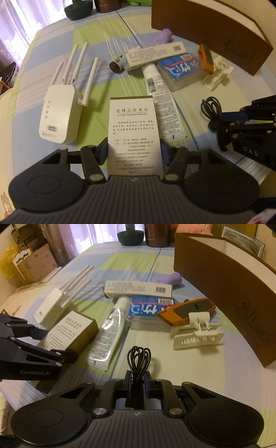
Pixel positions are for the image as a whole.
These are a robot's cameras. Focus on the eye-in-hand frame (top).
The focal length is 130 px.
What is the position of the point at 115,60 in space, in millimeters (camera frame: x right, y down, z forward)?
(-37, -93, 229)

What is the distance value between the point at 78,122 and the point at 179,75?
177 millimetres

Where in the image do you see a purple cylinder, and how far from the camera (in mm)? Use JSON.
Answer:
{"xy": [164, 37], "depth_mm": 259}

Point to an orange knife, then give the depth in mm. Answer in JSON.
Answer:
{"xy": [205, 57], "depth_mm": 195}

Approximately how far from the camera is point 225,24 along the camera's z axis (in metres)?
0.186

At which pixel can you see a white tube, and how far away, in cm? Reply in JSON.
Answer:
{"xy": [160, 103], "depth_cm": 19.7}

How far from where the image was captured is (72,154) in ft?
0.296

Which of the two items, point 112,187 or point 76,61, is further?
point 76,61

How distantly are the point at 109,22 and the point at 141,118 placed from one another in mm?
380

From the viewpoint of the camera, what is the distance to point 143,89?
22.4 centimetres

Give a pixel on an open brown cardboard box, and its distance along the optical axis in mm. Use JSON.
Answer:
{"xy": [207, 31], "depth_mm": 236}

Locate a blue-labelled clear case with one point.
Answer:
(181, 71)

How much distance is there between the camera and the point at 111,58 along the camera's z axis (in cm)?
26.5

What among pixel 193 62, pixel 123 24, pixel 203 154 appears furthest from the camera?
pixel 123 24

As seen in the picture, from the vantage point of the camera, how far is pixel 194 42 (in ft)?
0.939

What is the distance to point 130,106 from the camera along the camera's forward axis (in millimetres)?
154

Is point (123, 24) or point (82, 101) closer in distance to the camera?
point (82, 101)

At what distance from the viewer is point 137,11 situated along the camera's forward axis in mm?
391

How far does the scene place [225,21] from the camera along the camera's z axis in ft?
0.597

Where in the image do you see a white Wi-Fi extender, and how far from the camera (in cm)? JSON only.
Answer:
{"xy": [58, 113], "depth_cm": 15.8}

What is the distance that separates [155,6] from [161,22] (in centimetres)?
5.0

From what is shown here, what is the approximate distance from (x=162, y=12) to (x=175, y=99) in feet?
0.787

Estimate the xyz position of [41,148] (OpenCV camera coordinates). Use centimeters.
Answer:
(-16.3, 6.7, 17.5)
